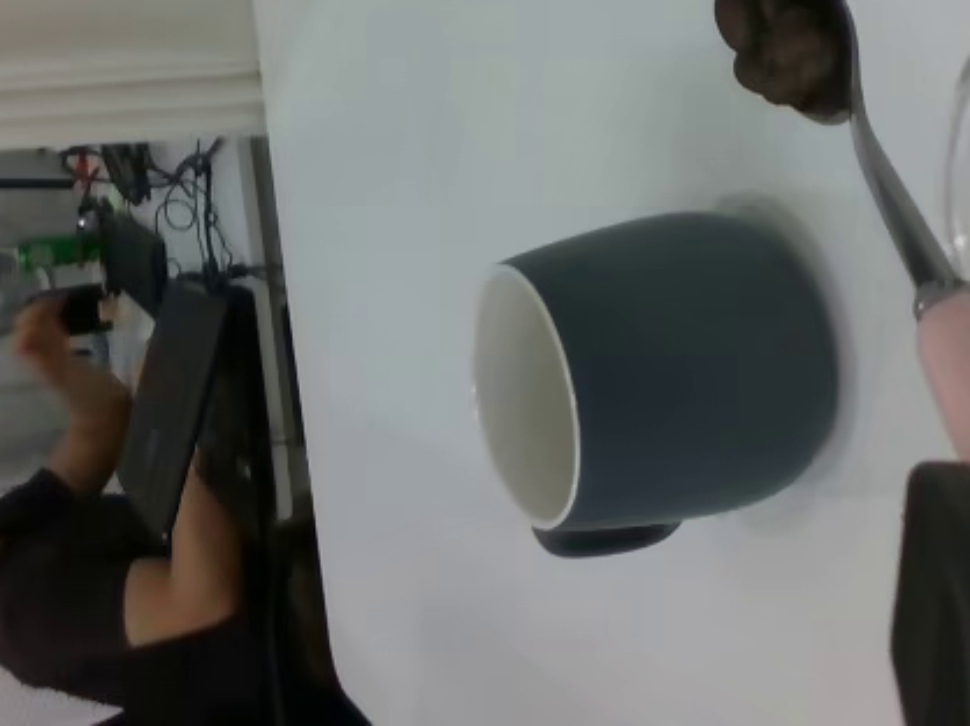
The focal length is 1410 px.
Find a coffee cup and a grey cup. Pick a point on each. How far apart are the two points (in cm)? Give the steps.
Coffee cup: at (701, 367), depth ≈ 39.4 cm
Grey cup: at (655, 369), depth ≈ 38.8 cm
Offset in the image plane ≈ 1.3 cm
Depth offset = 39.4 - 38.8 = 0.6 cm
Distance = √(offset in the image plane² + depth offset²) = √(1.3² + 0.6²) = 1.4 cm
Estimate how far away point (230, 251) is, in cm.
154.0
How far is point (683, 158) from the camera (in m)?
0.485
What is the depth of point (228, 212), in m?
1.513
